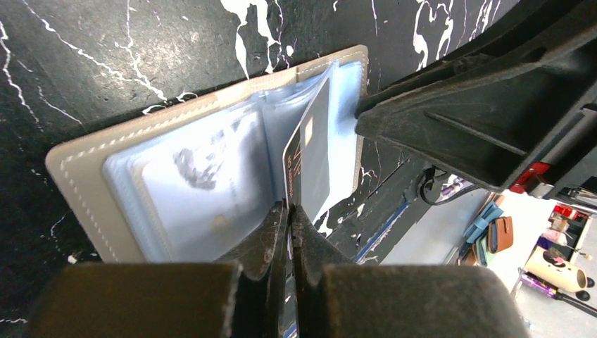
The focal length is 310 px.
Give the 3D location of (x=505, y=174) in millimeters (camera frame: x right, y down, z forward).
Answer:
(106, 1, 149)

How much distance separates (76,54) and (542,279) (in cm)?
317.3

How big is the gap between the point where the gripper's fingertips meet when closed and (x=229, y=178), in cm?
3.3

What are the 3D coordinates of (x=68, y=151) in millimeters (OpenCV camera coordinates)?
(-69, -6, 93)

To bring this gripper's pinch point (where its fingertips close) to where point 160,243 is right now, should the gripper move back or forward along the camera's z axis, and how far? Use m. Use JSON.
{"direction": "back", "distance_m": 0.027}

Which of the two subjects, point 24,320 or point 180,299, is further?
point 24,320

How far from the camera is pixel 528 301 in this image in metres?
2.333

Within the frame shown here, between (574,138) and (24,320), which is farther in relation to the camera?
(574,138)

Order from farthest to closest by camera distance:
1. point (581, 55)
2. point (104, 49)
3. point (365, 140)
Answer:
point (365, 140)
point (581, 55)
point (104, 49)

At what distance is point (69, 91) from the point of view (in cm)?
8.8

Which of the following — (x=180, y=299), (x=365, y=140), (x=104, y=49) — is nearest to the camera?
(x=180, y=299)

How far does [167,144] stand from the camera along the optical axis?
11.1cm

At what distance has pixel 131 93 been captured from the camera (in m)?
0.100

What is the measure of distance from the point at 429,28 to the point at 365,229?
174mm

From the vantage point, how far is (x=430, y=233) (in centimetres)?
47.1

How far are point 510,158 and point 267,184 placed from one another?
121mm

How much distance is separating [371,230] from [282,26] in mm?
220

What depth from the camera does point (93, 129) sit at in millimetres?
96

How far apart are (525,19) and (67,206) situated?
0.205 meters

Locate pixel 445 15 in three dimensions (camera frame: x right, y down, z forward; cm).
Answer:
(11.9, -12.1, 23.4)

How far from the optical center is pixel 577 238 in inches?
96.46

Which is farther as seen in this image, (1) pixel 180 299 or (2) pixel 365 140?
(2) pixel 365 140

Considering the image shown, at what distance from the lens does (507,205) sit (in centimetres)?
74.2

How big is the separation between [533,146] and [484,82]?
0.124ft

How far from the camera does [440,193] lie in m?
0.410

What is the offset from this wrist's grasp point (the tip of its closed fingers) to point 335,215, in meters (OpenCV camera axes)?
(0.035, 0.016, 0.083)

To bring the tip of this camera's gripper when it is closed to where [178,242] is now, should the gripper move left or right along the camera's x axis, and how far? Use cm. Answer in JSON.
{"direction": "left", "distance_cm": 4.6}
